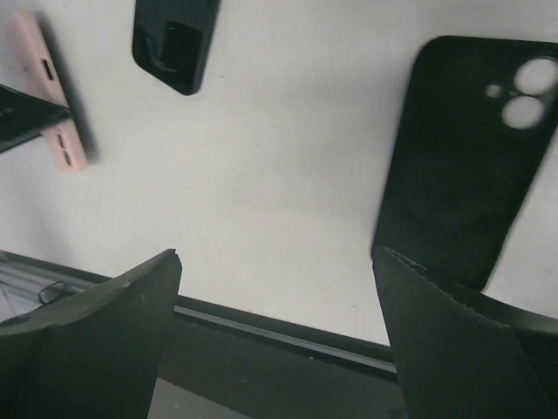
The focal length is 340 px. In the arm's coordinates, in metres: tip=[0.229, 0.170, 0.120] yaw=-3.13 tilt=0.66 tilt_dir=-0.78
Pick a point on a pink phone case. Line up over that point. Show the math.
Pink phone case: pixel (26, 39)
Going straight down, the gripper lands at: (353, 181)
Error right in the image ≈ -0.308 m
Error up in the image ≈ 0.097 m
Image right, in the arm's axes = (cos(yaw), sin(yaw)) = (cos(-3.13), sin(-3.13)) = (-1.000, -0.012)
Image up, in the arm's axes = (-sin(yaw), cos(yaw)) = (0.012, -1.000)
Move = error right × image right + error up × image up = -0.308 × (-1.000, -0.012) + 0.097 × (0.012, -1.000) = (0.309, -0.093) m
Goal = tip + move = (0.229, 0.170) + (0.309, -0.093) = (0.538, 0.077) m
Distance to move = √(0.309² + (-0.093)²) = 0.323 m
Already lined up (within 0.02 m)? 0.323 ≥ 0.02, so no
